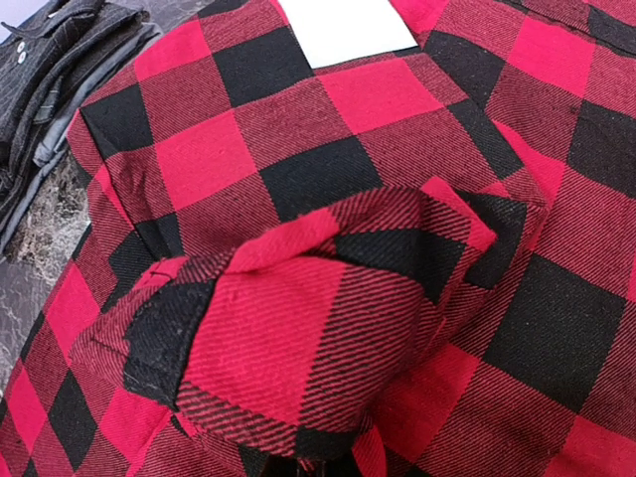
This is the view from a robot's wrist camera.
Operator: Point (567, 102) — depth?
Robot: 10.8 cm.
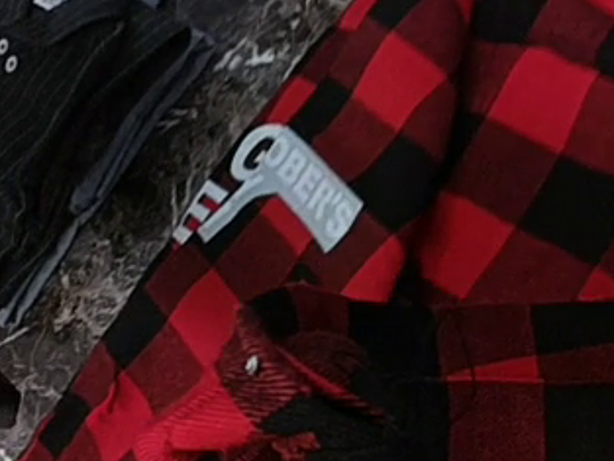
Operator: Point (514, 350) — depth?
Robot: 24.8 cm.
